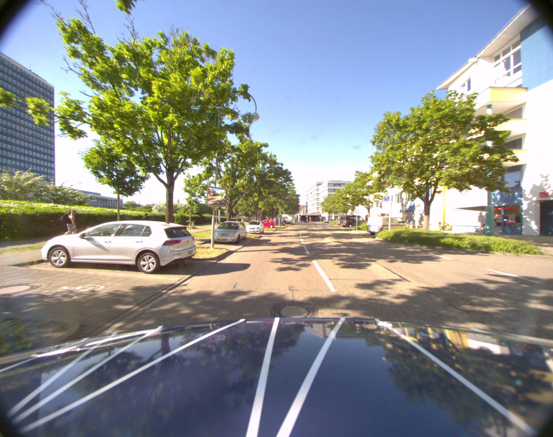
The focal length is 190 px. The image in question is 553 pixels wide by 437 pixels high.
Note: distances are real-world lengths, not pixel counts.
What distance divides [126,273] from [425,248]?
14.5 m

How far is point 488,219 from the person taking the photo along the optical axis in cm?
1742

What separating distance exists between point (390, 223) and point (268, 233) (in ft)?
44.8

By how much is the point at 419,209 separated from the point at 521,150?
11.9 meters

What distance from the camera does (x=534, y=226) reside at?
16.5m

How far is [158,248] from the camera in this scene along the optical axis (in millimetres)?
5485

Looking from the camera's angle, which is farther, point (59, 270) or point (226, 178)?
point (226, 178)

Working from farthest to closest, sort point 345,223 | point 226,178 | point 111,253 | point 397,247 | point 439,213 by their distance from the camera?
point 345,223 → point 439,213 → point 226,178 → point 397,247 → point 111,253

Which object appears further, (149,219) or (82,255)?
(149,219)

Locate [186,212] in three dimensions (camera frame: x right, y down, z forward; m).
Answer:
(-16.01, -1.46, 34.25)

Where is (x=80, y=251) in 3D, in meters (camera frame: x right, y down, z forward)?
(-5.57, 0.88, 5.49)

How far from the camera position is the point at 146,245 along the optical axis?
5.50 m

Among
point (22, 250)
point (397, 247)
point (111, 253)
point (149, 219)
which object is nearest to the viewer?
point (111, 253)

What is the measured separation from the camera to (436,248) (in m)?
11.2

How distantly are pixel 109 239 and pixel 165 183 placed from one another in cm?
453

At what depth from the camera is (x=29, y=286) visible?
447 cm

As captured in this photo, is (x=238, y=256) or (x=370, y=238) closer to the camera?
(x=238, y=256)

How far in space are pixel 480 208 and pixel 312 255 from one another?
23.1 meters

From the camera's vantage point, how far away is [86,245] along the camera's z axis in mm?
5538

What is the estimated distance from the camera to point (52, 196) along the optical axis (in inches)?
994

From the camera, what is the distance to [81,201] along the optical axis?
1163 inches

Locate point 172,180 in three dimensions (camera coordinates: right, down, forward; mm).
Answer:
(-5021, -1919, 9305)

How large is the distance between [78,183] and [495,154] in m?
45.9
